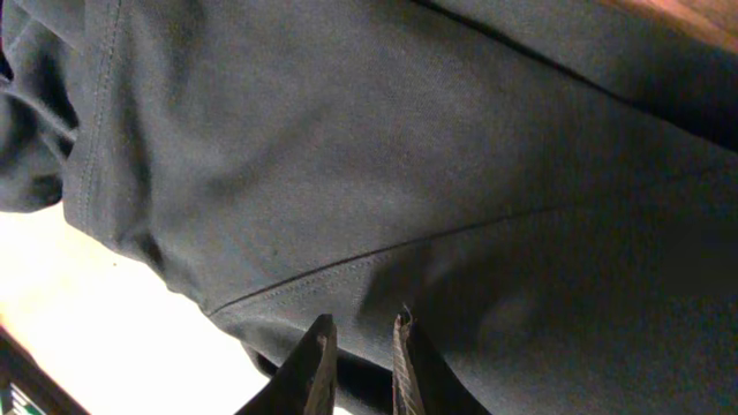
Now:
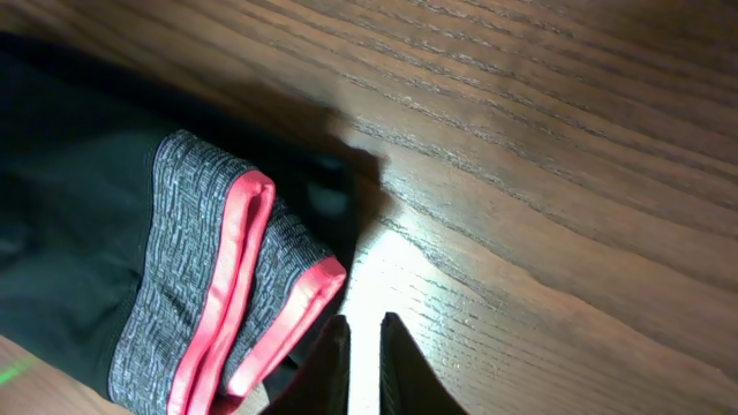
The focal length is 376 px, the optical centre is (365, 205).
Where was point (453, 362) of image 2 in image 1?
out of view
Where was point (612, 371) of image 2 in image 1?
out of view
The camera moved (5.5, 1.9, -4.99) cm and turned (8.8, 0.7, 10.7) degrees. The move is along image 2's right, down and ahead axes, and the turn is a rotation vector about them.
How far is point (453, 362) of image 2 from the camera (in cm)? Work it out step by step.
Same point in image 1: out of view, so can't triangulate
Depth ≈ 18.2 cm
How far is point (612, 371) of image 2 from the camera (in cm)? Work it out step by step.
Same point in image 1: out of view, so can't triangulate
Depth ≈ 15.8 cm
